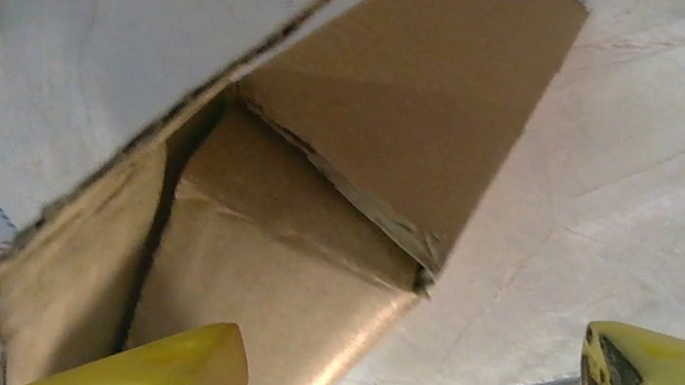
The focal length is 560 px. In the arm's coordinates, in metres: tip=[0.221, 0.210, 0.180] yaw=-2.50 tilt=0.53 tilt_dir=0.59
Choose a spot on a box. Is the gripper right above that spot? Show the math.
Box: at (297, 203)
Spot straight below the gripper: (621, 73)
Offset right in the image ≈ -0.029 m
Offset up in the image ≈ 0.017 m, ignoring height (the point only appears below the landing spot because of the viewpoint)
Image right, in the arm's axes = (cos(yaw), sin(yaw)) = (cos(-2.50), sin(-2.50)) = (-0.801, -0.598)
Image up, in the arm's axes = (-sin(yaw), cos(yaw)) = (0.598, -0.801)
Move = offset right × image right + offset up × image up = -0.029 × (-0.801, -0.598) + 0.017 × (0.598, -0.801) = (0.033, 0.004) m
Goal = tip + move = (0.221, 0.210) + (0.033, 0.004) = (0.254, 0.214) m
Distance to move = √(0.033² + 0.004²) = 0.033 m
Lined up (within 0.02 m)? 0.033 ≥ 0.02, so no
